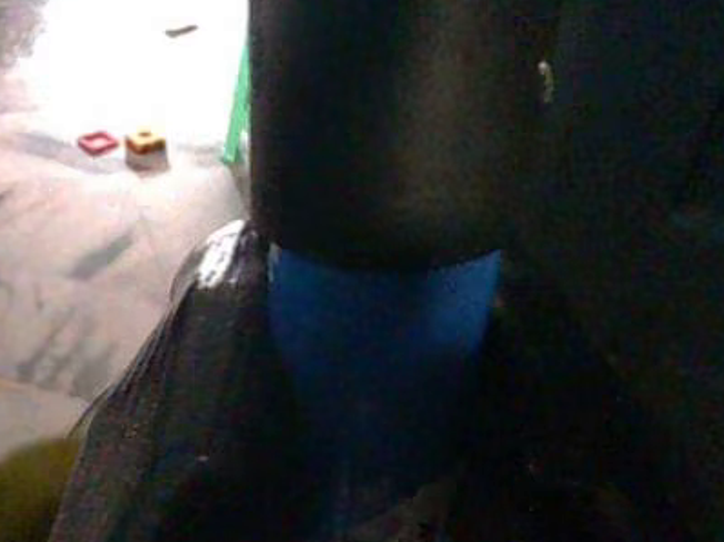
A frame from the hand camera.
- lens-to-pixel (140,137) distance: 61 inches
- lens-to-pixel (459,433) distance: 3 inches
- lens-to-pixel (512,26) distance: 2 inches
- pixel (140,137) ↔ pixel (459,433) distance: 62 inches
